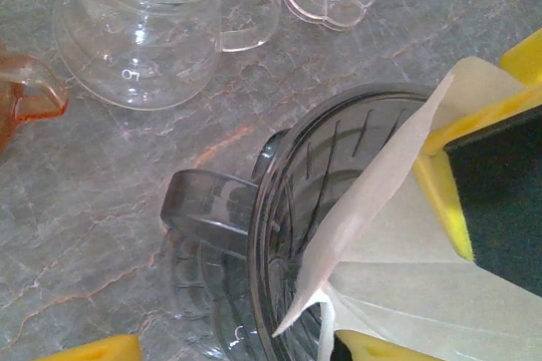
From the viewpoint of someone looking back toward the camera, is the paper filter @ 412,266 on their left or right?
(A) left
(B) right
(A)

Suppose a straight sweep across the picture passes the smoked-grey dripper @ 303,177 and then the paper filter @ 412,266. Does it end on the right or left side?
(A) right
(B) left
(A)

